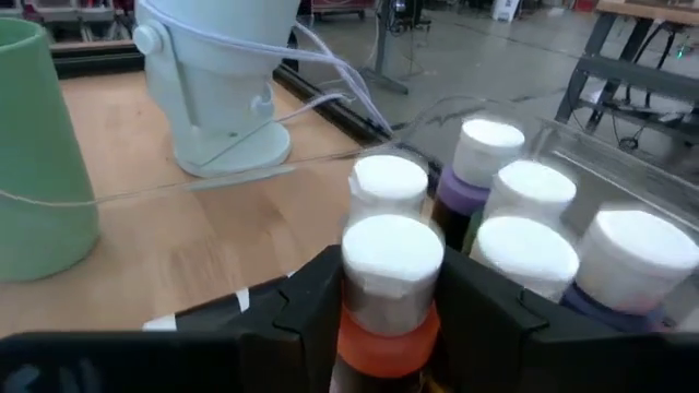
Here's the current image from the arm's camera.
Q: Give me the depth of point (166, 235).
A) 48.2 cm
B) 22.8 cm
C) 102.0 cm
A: B
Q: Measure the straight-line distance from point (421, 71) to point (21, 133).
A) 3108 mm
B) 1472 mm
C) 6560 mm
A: A
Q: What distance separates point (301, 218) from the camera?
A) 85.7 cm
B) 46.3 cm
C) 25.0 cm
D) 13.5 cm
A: C
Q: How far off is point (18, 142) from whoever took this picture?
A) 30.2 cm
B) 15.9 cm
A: B
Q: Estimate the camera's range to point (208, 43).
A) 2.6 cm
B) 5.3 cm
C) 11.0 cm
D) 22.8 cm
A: D
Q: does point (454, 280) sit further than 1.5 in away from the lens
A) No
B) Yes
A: B
